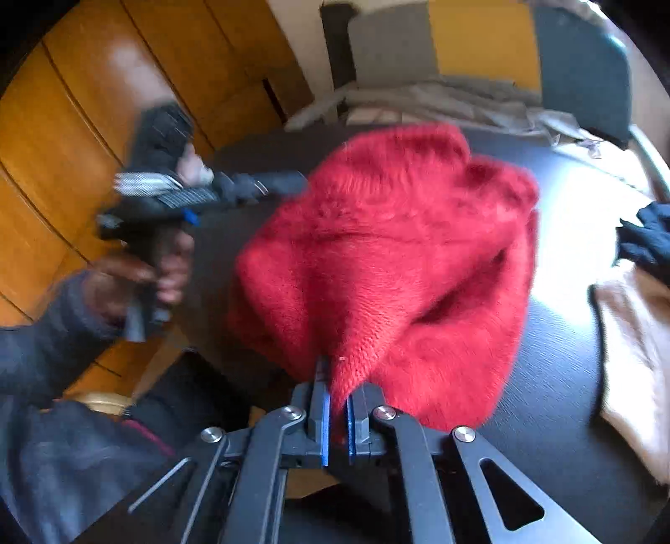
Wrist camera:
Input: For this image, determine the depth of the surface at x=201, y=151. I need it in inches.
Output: Looks like 36 inches.
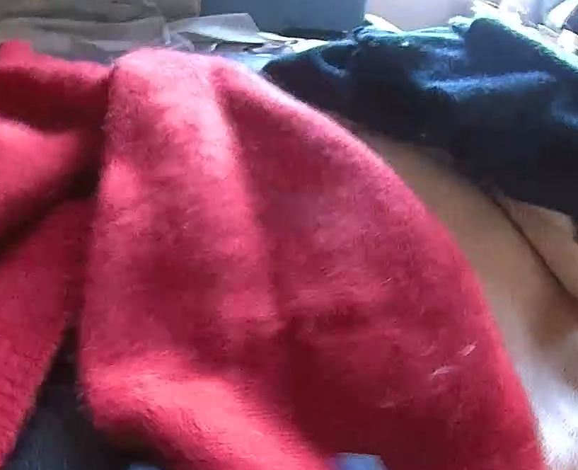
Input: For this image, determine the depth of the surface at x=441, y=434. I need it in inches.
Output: Looks like 4 inches.
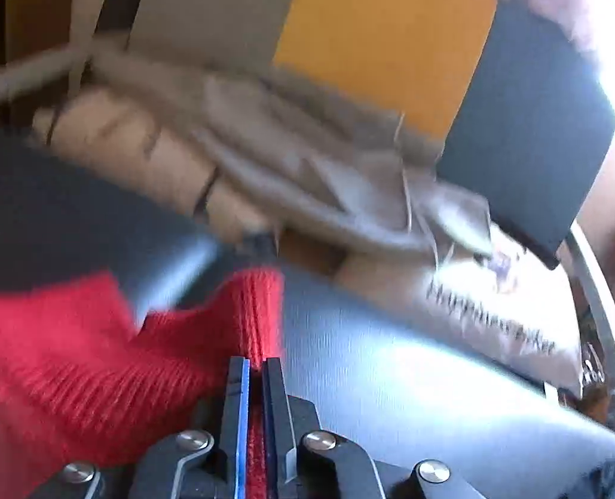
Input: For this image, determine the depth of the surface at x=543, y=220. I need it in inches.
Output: Looks like 27 inches.
